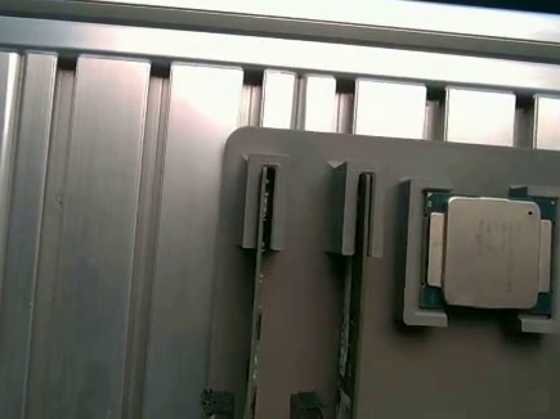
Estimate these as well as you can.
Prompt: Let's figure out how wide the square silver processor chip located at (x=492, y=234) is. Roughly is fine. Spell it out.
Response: four centimetres

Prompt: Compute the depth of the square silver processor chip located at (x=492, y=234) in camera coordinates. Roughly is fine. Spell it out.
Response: twenty centimetres

